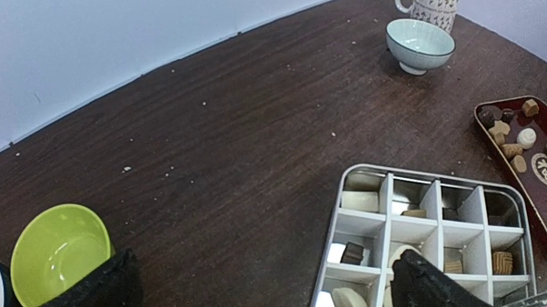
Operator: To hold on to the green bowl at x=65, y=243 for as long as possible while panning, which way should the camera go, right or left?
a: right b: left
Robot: b
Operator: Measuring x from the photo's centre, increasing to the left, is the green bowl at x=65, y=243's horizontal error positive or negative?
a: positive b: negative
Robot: a
